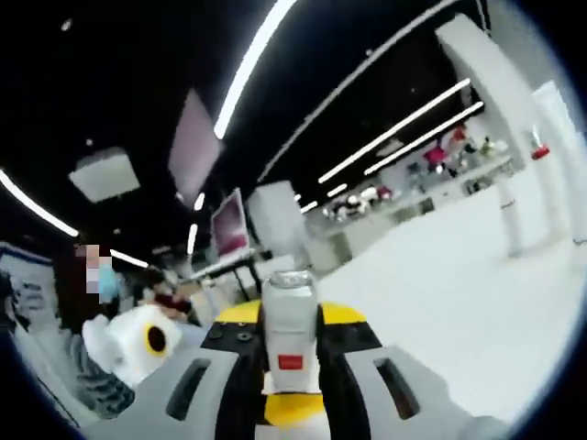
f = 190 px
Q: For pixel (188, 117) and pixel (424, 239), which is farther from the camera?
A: pixel (188, 117)
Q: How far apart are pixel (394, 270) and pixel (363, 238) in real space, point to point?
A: 255cm
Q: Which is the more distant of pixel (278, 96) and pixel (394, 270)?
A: pixel (278, 96)
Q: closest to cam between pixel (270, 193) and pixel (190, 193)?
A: pixel (190, 193)
